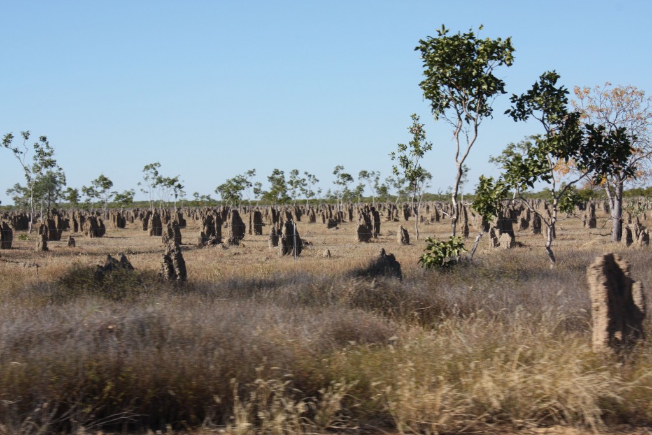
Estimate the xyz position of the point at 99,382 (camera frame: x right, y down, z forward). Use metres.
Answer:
(-1.79, 1.30, 4.73)

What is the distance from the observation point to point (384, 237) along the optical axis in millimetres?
31984

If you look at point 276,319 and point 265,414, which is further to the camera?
point 276,319

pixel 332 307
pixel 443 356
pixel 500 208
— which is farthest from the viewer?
pixel 500 208

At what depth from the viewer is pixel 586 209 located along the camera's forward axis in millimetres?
57875

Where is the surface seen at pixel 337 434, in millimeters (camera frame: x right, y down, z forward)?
(88, 1613, 4461)

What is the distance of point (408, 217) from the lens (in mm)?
59250

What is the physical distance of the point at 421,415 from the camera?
4.59 meters

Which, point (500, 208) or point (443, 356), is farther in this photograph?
point (500, 208)

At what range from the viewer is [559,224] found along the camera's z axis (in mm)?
45656

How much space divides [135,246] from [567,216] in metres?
21.0

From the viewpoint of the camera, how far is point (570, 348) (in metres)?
5.60

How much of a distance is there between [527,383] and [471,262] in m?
7.25

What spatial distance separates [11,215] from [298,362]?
67.9 meters

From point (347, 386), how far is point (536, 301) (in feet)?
12.3

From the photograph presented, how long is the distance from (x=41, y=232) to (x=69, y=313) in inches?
860

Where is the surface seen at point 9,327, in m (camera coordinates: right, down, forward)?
(-2.88, 1.00, 5.48)

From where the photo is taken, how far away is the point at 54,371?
15.4ft

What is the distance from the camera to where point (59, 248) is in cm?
2698

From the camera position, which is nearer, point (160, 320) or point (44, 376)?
point (44, 376)

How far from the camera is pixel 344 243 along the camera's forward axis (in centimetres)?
2842

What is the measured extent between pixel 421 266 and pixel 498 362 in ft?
23.8

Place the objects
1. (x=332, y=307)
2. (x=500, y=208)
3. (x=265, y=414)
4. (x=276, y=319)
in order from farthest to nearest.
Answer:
(x=500, y=208)
(x=332, y=307)
(x=276, y=319)
(x=265, y=414)
